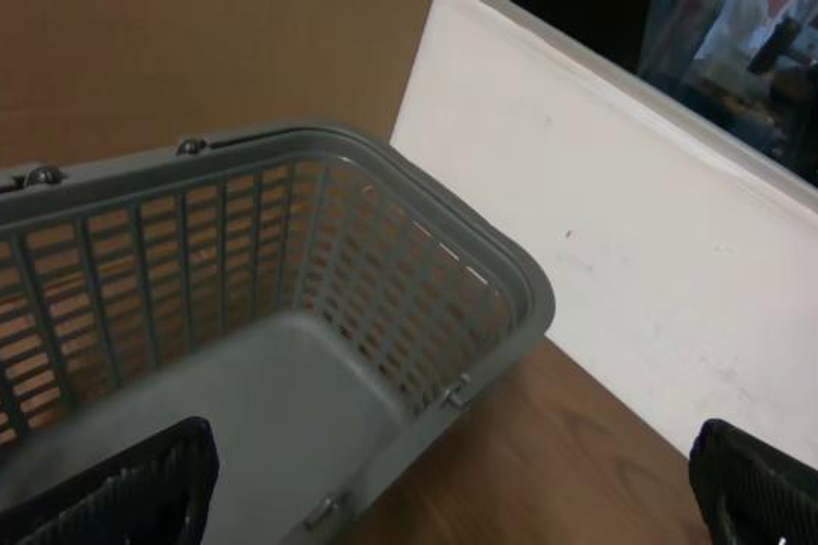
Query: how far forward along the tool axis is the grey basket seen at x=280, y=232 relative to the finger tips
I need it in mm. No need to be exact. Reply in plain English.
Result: Something like 394 millimeters.
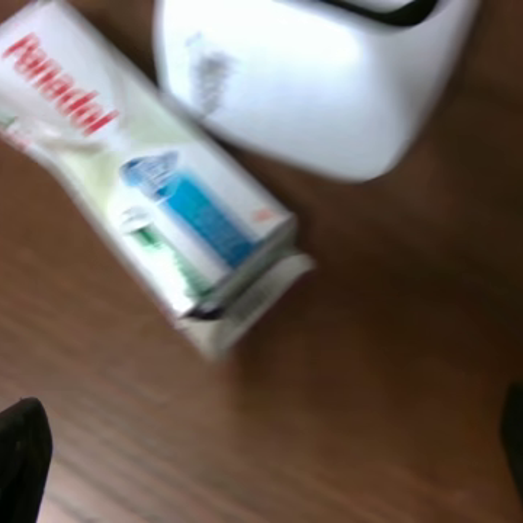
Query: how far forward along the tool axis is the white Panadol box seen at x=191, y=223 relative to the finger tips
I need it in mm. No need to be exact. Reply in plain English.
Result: Something like 74 millimeters.
